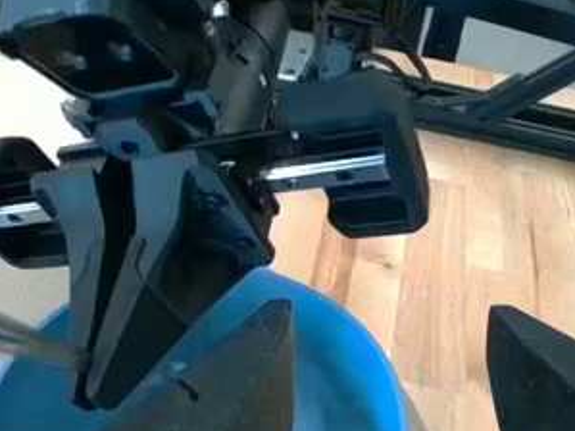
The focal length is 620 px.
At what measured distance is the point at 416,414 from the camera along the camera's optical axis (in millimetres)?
318

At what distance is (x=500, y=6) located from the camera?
2.594ft

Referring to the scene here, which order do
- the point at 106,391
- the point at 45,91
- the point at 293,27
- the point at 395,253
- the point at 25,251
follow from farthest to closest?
the point at 45,91, the point at 395,253, the point at 293,27, the point at 25,251, the point at 106,391

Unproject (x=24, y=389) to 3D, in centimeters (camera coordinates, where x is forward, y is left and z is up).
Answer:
(23.8, 9.7, -6.4)

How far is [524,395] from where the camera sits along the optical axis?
0.086 metres

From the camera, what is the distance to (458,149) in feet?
1.817

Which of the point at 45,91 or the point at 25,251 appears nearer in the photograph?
the point at 25,251

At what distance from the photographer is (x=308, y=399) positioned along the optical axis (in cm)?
28.6

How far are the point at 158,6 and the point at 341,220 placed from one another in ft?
0.313

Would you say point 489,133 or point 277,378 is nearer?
point 277,378

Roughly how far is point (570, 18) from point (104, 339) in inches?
29.81

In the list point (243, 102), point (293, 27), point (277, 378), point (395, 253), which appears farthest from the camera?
point (395, 253)

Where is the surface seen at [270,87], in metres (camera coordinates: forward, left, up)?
(0.266, 0.007, 0.054)

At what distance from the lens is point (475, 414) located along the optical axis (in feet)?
1.054

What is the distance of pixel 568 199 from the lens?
50.3cm

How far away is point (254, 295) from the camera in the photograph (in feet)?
0.944

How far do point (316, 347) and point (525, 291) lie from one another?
7.56 inches

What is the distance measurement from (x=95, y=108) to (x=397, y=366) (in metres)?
0.211

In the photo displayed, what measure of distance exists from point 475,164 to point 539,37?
1.283 ft

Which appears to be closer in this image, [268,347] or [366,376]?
[268,347]

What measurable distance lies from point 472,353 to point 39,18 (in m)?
0.282

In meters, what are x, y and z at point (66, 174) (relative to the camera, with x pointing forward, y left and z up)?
(0.219, 0.075, 0.014)

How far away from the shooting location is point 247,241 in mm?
224
